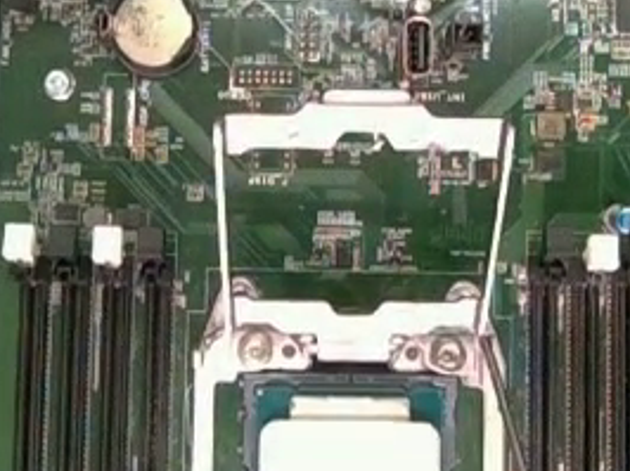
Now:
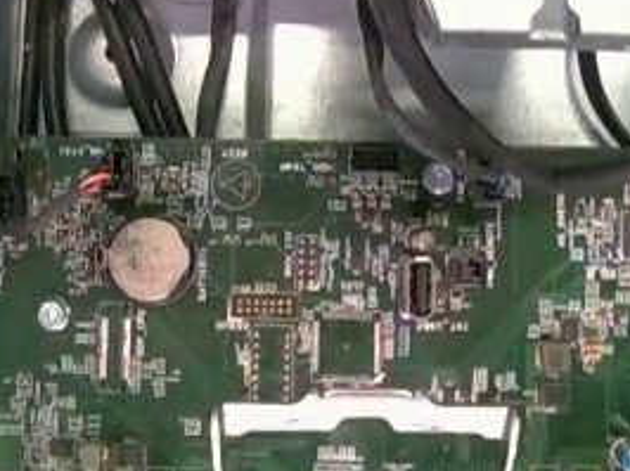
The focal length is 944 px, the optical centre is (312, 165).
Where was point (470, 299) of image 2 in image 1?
[466, 70]
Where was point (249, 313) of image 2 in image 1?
[251, 83]
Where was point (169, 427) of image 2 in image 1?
[172, 192]
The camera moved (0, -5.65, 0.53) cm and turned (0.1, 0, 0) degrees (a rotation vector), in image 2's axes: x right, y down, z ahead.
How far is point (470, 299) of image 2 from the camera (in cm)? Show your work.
Same point in image 1: (466, 70)
Lens distortion: small
Corrected for the turn = (466, 70) rotated by (-0.1, 0, 0) degrees = (466, 72)
Shift in y = 72 - 299 = -227 px
Pixels from centre = 72 - 165 = -93 px
Depth = (focal length × move down - pixels from centre × move ahead) / shift = (944 × (-5.65) - (-93) × 0.53) / (-227) = (-5333.6 - (-49.29)) / (-227) = -5284.31 / (-227) = 23.3 cm
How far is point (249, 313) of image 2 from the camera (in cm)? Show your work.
Same point in image 1: (251, 83)
Lens distortion: small
Corrected for the turn = (251, 83) rotated by (-0.1, 0, 0) degrees = (251, 85)
Shift in y = 85 - 313 = -228 px
Pixels from centre = 85 - 165 = -80 px
Depth = (focal length × move down - pixels from centre × move ahead) / shift = (944 × (-5.65) - (-80) × 0.53) / (-228) = (-5333.6 - (-42.4)) / (-228) = -5291.2 / (-228) = 23.2 cm
